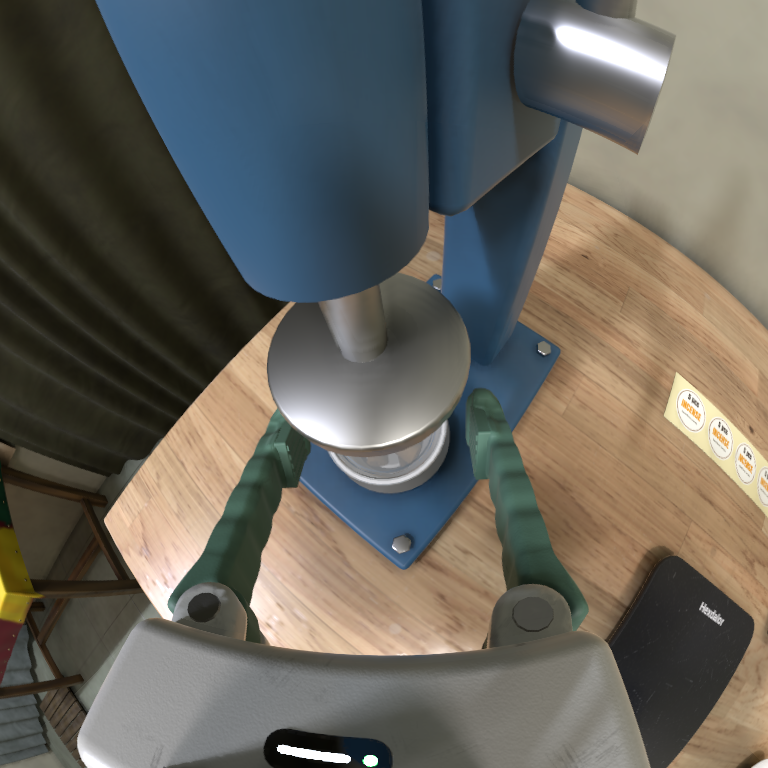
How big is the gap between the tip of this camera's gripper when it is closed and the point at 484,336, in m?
0.078

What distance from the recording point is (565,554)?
0.581ft

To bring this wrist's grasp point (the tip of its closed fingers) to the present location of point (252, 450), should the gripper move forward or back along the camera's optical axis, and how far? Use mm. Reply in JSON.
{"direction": "forward", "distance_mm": 52}

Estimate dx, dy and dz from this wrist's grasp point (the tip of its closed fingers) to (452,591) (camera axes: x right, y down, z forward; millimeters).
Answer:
(42, 107, 2)

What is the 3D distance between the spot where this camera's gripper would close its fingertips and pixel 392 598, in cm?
11.2

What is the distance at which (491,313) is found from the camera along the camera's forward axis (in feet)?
0.555

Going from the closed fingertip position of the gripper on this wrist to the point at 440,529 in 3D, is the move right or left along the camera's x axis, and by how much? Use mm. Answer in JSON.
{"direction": "right", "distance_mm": 33}

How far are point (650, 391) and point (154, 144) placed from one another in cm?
83.1

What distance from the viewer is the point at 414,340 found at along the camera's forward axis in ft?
0.334

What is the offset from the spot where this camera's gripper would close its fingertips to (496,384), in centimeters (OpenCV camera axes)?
(7.5, -2.1, 4.2)

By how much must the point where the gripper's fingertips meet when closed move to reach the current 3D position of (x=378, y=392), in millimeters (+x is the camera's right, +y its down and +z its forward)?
(-2, -19, -79)

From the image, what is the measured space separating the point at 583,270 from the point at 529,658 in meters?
0.321

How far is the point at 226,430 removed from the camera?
9.30 inches

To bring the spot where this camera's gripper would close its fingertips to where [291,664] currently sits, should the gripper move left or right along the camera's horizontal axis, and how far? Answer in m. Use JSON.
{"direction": "left", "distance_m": 0.017}

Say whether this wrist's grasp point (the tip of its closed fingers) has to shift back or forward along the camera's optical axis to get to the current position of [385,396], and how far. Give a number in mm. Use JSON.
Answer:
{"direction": "back", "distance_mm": 79}

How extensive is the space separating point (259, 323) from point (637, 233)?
997 millimetres

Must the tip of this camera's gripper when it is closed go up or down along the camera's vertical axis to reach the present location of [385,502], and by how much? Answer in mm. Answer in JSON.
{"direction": "down", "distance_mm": 50}

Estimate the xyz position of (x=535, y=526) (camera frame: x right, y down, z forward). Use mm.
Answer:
(43, 40, 83)

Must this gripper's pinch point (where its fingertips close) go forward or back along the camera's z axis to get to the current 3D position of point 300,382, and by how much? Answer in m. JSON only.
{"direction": "back", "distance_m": 0.074}

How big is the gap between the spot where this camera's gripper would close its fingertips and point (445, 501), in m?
0.063
